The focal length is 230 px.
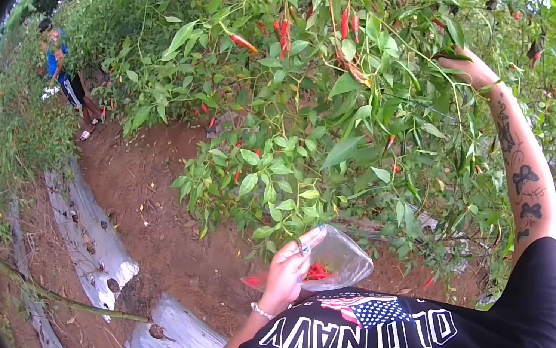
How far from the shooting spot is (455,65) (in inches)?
8.82

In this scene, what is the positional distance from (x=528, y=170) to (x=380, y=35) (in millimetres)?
265

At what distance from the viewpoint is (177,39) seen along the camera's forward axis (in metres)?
0.23

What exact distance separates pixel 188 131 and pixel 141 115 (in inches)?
59.48

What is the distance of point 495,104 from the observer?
0.653 ft

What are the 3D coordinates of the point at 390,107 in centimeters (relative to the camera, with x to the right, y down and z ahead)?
(14.7, -9.0, 27.0)

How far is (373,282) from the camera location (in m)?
1.26

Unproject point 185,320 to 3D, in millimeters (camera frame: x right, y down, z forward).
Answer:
(-556, 799, 1012)

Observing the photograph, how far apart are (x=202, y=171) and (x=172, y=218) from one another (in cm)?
125.2

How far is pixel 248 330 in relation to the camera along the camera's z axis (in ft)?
1.00

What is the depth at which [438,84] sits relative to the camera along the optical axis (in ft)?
0.97

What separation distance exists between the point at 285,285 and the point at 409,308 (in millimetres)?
187

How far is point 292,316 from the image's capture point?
0.835ft

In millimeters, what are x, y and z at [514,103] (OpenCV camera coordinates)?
(314, -104, 172)

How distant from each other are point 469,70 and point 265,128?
1.367ft

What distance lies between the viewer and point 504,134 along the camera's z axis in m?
0.20

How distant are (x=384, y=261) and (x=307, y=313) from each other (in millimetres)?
1310

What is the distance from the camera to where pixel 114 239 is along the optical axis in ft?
4.36
